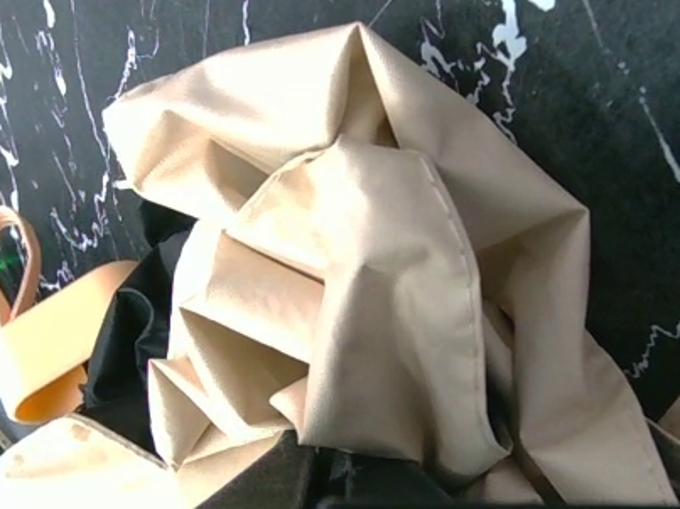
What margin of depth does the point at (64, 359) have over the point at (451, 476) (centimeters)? Just about 9.7 cm.
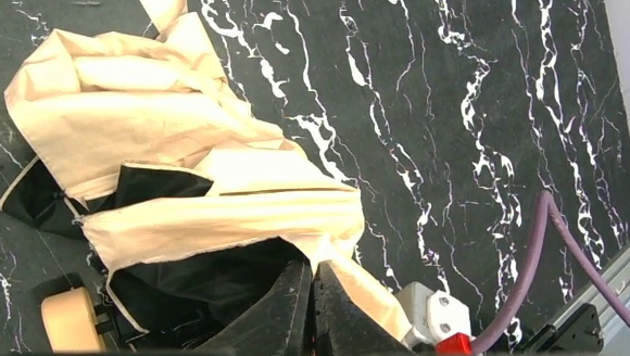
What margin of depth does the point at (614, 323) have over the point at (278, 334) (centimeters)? Just about 50.5 cm.
